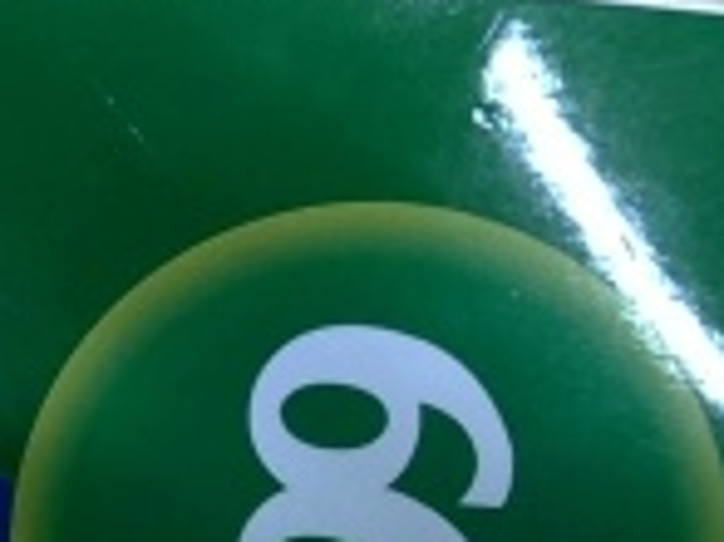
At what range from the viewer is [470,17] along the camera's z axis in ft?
0.246

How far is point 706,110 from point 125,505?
49 mm

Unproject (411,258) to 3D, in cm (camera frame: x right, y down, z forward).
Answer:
(0.3, -0.1, 7.7)

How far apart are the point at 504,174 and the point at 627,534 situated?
28 millimetres

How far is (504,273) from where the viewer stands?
0.253ft

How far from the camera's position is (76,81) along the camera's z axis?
7.4 centimetres

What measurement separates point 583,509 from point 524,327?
14 millimetres

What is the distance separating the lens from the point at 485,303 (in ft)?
0.253

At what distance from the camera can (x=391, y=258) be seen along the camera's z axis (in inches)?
3.01

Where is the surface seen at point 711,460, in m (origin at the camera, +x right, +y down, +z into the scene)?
(0.025, 0.014, 0.080)

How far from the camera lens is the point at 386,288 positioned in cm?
7.7

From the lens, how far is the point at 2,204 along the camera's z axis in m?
0.075

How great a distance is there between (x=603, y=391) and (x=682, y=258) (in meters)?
0.011

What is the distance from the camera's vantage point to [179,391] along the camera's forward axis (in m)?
0.076

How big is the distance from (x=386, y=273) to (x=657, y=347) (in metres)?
0.020

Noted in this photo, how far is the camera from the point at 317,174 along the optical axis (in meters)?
0.076

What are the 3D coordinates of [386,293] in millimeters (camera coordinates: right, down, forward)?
(2, 2, 77)
